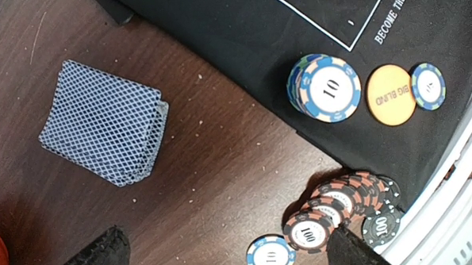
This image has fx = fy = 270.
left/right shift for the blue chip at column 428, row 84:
Right: 168 mm.
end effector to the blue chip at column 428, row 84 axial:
111 mm.
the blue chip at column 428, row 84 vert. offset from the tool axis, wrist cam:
Up: 29 mm.
